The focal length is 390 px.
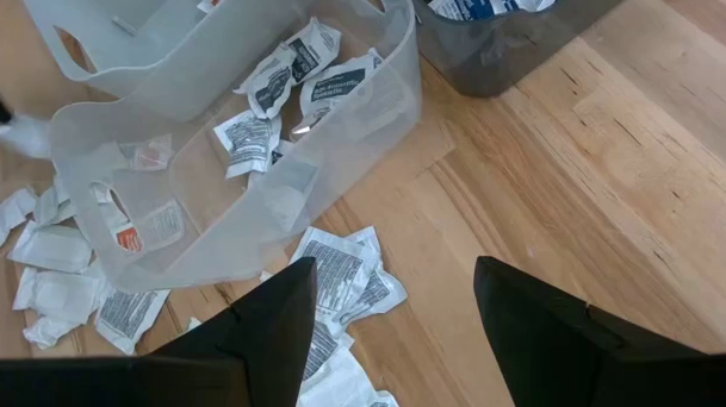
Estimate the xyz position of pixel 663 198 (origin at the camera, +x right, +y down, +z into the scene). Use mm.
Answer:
(149, -3, 189)

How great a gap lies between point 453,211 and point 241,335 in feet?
0.57

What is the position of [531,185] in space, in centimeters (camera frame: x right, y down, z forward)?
(9.2, -1.0, 21.1)

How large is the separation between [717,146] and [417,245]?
0.16m

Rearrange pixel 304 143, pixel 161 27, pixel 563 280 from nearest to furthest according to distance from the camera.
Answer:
pixel 304 143
pixel 563 280
pixel 161 27

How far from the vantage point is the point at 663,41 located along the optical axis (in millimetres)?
207

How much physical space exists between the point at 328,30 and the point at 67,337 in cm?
29.7

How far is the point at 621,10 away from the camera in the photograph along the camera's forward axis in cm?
21.9

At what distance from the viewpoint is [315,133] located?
0.17 meters

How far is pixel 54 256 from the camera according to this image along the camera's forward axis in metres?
0.31

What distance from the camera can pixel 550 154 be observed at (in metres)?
0.21

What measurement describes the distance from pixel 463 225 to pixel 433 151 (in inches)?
1.91

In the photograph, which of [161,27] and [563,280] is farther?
[161,27]

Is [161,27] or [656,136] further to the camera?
[161,27]

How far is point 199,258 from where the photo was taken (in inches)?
7.26

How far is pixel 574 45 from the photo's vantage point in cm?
22.2

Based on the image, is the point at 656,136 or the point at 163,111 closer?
the point at 656,136

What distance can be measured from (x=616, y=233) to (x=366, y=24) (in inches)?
7.54

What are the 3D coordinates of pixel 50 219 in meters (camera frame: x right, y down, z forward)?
(-0.254, 0.013, 0.313)

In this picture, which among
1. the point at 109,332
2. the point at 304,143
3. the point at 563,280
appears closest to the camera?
the point at 304,143

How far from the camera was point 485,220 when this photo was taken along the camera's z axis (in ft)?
0.70

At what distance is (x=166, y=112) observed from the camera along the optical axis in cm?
27.5

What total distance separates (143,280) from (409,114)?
0.17 metres
